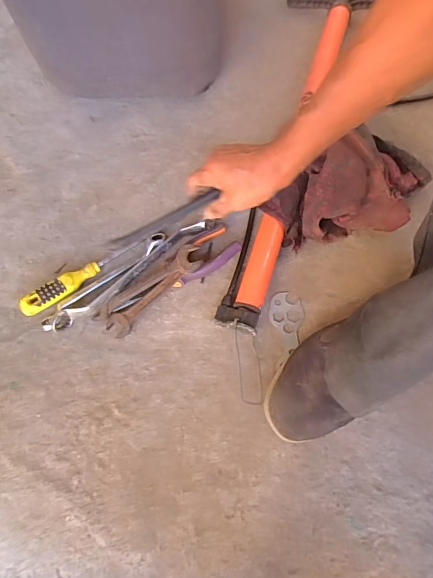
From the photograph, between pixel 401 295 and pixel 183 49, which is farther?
pixel 183 49

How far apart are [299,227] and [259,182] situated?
0.412ft

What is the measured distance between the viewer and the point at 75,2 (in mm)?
442

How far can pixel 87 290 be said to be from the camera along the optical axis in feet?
1.613

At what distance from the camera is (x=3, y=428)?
17.59 inches

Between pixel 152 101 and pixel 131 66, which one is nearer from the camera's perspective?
pixel 131 66

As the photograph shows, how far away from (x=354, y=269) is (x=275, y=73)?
0.363 m

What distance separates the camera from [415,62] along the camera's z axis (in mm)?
319

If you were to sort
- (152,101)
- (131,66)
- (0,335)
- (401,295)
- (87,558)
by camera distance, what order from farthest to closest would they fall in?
(152,101)
(131,66)
(0,335)
(87,558)
(401,295)

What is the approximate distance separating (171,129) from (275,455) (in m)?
0.483

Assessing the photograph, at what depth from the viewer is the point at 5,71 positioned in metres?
0.617

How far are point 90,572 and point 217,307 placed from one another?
31.9 cm

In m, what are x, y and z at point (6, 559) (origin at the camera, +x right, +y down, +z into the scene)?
(-0.222, 0.285, 0.405)

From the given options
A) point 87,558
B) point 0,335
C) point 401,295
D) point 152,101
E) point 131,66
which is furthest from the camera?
point 152,101

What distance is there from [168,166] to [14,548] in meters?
0.507

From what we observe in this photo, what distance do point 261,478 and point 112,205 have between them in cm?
40.7

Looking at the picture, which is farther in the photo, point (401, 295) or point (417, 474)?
point (417, 474)

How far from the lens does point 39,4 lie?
44.1cm

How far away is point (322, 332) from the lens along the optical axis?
0.454 meters

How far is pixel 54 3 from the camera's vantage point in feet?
1.446

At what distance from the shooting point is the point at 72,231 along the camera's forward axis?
1.752ft

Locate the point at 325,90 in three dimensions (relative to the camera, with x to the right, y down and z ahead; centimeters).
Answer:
(10.0, -18.1, 35.1)

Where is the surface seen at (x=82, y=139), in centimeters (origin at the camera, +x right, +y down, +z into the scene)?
(-20.3, -22.6, 58.2)
